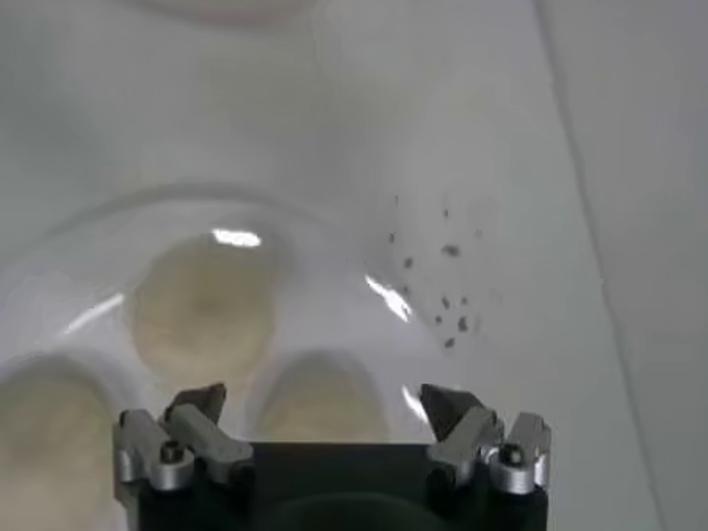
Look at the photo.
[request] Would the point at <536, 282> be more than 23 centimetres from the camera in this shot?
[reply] yes
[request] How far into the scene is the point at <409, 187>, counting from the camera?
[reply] 14.9 inches
